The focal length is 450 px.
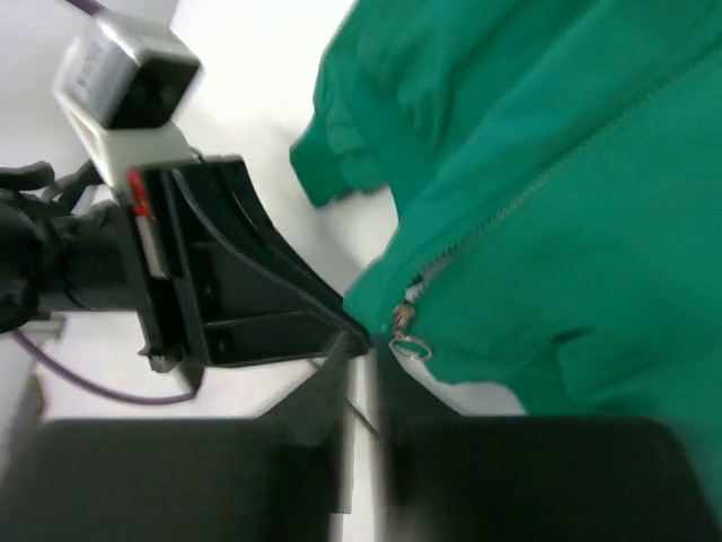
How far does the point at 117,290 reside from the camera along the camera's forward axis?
0.232 m

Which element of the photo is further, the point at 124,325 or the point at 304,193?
the point at 124,325

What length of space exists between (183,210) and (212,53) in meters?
0.375

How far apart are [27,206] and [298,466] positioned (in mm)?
238

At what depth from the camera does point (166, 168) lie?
7.95 inches

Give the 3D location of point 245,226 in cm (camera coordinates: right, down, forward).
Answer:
(-5.8, -2.1, 22.4)

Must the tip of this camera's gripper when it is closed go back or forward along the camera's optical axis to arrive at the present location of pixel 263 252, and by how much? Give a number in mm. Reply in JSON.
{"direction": "forward", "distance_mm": 70}

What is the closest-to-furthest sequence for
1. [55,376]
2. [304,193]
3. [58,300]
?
[58,300] < [304,193] < [55,376]

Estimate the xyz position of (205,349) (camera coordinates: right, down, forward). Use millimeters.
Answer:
(-76, 39, 218)

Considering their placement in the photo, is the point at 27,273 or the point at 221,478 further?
the point at 27,273

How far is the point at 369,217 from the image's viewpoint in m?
0.323

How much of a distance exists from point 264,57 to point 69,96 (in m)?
0.282

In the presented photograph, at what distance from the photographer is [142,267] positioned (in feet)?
0.679

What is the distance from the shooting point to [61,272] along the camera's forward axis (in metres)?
0.236

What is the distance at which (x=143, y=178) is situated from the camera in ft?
0.649

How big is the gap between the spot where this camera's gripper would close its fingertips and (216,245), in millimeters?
97

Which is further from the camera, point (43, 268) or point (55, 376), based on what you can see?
point (55, 376)

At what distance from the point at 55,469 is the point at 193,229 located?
18.5cm

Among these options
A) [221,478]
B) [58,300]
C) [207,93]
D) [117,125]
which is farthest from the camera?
[207,93]

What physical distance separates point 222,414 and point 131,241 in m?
0.254

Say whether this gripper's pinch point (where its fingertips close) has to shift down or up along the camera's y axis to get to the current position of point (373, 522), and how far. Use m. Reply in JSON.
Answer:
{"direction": "down", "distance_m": 0.143}

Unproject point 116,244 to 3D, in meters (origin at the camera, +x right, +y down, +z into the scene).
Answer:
(-0.124, -0.013, 0.228)

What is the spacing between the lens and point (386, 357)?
0.387ft

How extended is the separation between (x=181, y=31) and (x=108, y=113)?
0.454m

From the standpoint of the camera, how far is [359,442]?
313 millimetres

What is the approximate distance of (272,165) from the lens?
408 millimetres

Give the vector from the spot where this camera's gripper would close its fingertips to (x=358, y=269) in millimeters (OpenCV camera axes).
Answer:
(-1, -24, 181)
